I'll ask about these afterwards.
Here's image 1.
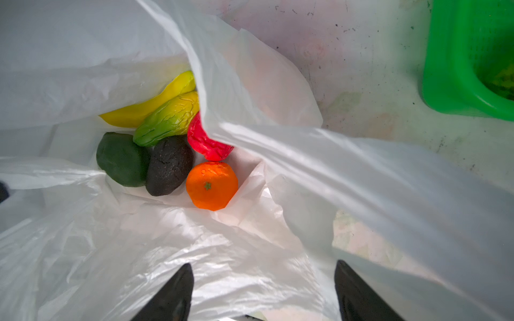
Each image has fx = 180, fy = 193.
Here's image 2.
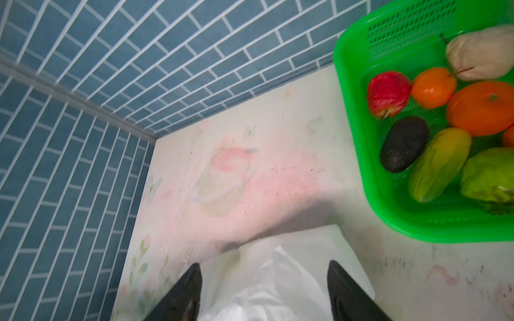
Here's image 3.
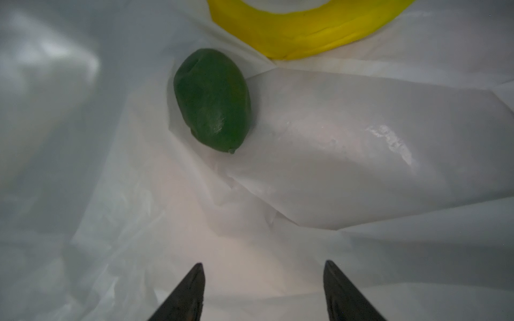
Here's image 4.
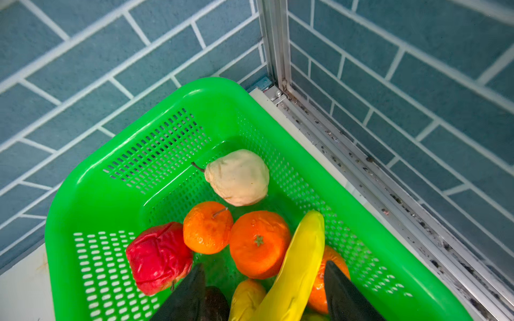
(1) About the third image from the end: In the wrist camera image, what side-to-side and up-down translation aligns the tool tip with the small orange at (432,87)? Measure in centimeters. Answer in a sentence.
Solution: I'd say 27.6 cm to the right and 6.4 cm up.
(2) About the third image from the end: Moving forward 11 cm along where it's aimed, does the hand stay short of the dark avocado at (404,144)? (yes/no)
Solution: Yes
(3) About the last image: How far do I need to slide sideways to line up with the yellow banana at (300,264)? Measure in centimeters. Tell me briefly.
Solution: Maybe 3.3 cm to the right.
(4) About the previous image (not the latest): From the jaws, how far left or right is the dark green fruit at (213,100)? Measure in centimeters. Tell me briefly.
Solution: Looks like 3.6 cm to the left.
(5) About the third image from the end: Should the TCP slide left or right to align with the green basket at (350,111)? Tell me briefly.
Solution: Right, I think.
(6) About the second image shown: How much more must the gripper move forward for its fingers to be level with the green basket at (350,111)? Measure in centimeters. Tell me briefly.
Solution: Roughly 24.3 cm.
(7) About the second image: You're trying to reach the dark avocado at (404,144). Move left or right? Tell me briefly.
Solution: Hmm, right.
